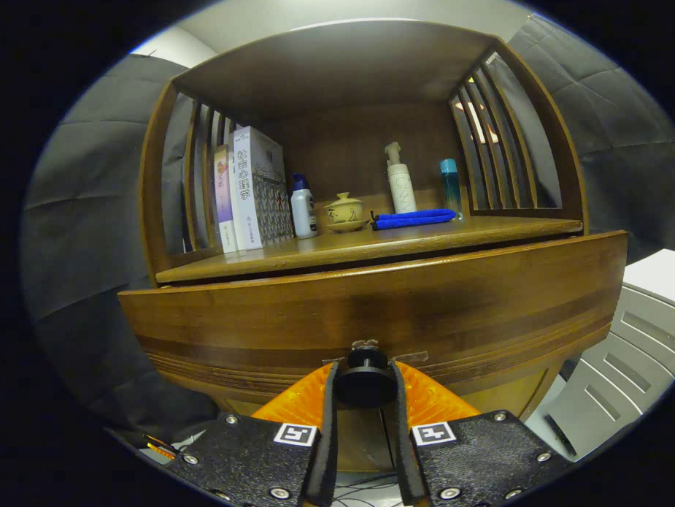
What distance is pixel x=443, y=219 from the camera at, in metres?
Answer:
0.376 metres
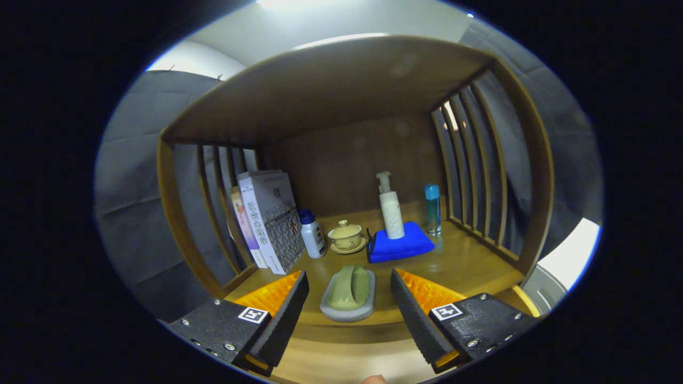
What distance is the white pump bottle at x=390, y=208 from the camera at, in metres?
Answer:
0.414 metres
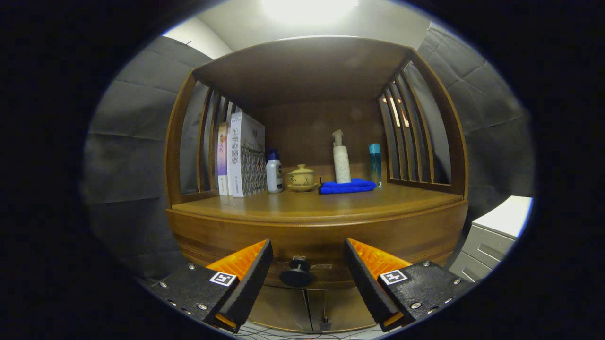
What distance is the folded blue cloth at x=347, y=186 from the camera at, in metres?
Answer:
0.371 metres
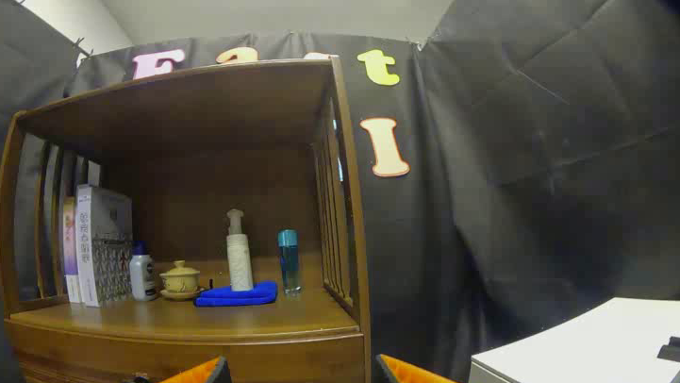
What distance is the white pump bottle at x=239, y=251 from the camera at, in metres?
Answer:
0.580 metres
